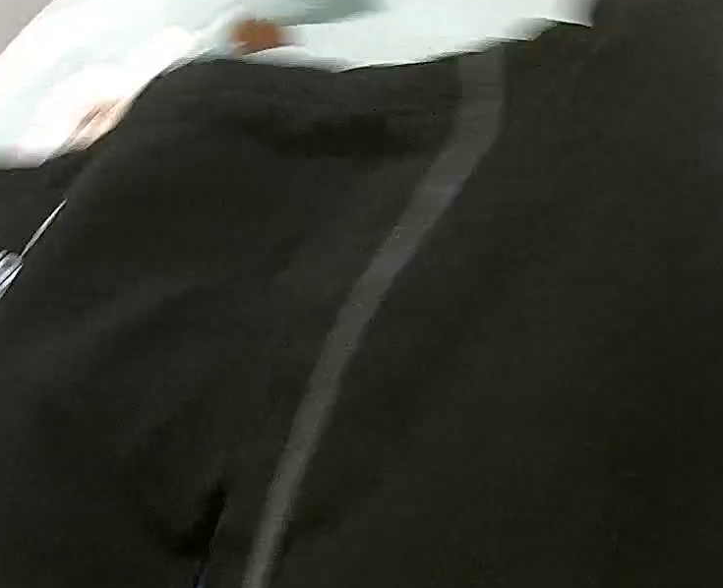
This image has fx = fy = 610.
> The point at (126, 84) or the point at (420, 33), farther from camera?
point at (126, 84)
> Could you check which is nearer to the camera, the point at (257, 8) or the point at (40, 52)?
point at (257, 8)
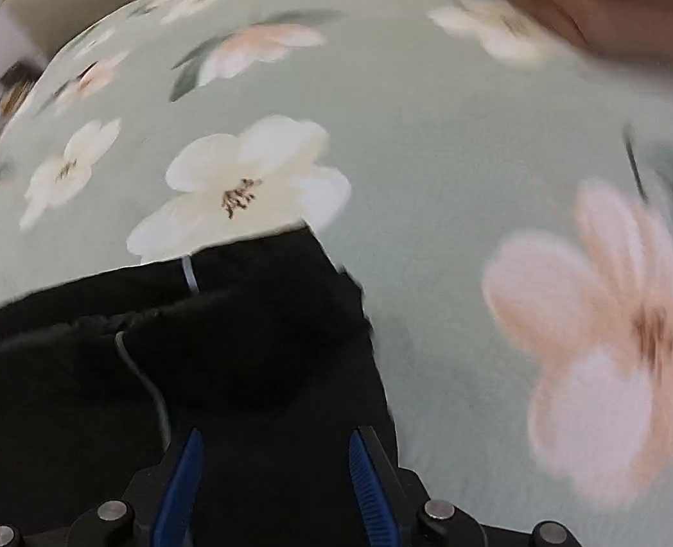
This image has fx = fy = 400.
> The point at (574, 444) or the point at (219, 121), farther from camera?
point at (219, 121)
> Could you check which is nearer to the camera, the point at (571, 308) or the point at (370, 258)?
point at (571, 308)
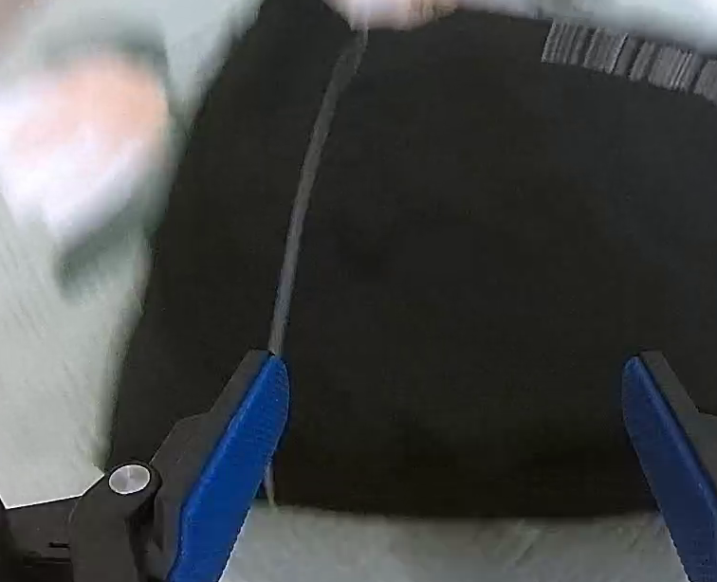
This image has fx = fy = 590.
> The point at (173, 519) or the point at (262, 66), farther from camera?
point at (262, 66)
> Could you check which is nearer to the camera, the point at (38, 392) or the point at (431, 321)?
point at (431, 321)
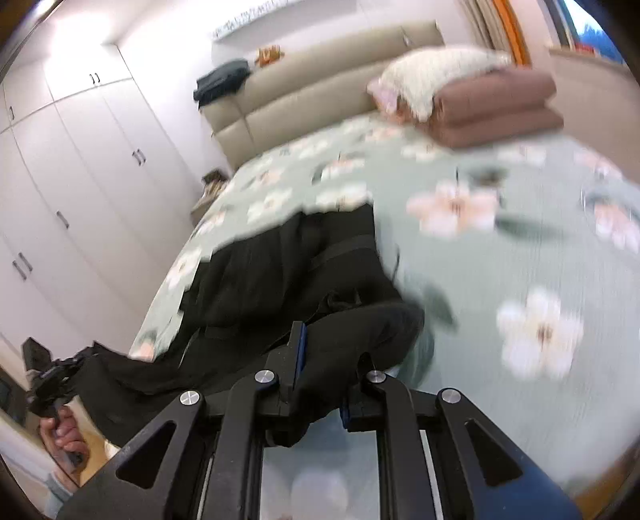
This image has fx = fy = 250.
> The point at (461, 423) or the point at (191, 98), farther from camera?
point at (191, 98)
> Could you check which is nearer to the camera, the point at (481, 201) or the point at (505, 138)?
point at (481, 201)
